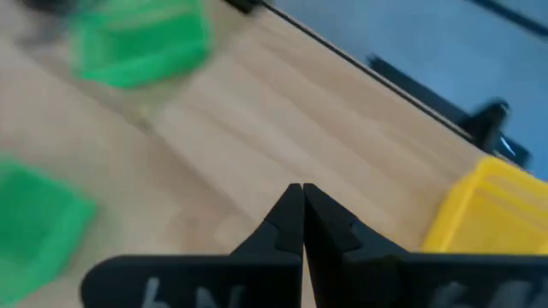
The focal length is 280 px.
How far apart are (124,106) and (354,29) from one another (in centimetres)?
118.8

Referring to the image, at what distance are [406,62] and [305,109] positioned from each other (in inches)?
44.44

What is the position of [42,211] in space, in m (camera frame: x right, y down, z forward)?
(-0.274, 0.069, 0.324)

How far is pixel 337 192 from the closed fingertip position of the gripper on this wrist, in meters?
0.18

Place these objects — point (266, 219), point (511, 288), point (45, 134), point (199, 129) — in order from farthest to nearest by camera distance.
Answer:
point (45, 134) > point (199, 129) > point (266, 219) > point (511, 288)

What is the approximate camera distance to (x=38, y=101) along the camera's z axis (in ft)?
1.22

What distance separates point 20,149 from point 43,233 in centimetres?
11.8

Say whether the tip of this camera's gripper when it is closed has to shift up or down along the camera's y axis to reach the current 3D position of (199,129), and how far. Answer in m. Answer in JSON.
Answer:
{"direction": "up", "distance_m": 0.044}

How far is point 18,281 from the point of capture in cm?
29.7

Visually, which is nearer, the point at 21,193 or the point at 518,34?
the point at 21,193

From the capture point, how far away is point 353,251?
6.0cm

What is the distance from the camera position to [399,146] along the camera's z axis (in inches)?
11.37

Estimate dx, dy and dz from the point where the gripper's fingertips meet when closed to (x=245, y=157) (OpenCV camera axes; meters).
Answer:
(-0.040, -0.015, 0.177)

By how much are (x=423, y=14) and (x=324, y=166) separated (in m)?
1.37

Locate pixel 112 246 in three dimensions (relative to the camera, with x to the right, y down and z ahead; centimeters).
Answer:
(-18.2, 10.5, 30.9)

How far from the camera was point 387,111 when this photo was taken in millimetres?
297

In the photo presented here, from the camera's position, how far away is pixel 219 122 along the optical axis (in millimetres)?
298

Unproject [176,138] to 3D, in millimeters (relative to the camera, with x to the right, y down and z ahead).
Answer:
(-103, -15, 294)

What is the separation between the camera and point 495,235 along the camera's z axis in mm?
262

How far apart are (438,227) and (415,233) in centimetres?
2.1

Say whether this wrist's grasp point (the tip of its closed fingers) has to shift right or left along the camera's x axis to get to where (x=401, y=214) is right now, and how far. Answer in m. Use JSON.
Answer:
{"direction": "right", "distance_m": 0.113}

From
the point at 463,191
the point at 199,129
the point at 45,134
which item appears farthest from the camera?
the point at 45,134

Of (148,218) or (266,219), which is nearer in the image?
(266,219)

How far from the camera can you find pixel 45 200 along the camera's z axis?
0.33 metres

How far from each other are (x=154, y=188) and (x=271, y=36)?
0.23 meters

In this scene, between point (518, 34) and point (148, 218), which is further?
point (518, 34)

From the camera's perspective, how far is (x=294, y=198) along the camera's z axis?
0.302ft
